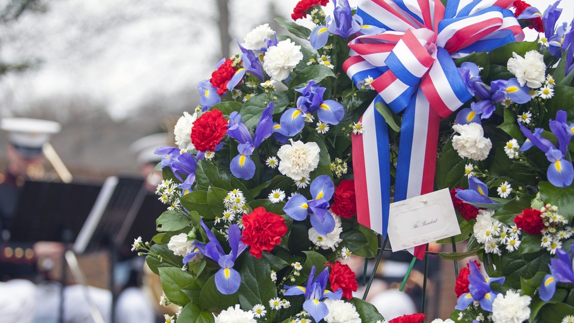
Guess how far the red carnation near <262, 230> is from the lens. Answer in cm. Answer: It's 138.9 centimeters away.
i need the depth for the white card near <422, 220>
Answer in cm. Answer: 144.1 centimeters, roughly.
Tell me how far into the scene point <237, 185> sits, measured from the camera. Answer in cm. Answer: Roughly 144.3 centimeters from the viewpoint.
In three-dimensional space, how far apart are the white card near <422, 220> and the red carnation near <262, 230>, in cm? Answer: Somewhere around 25.9 centimeters.
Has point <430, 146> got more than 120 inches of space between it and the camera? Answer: no
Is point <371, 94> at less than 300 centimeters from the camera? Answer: yes
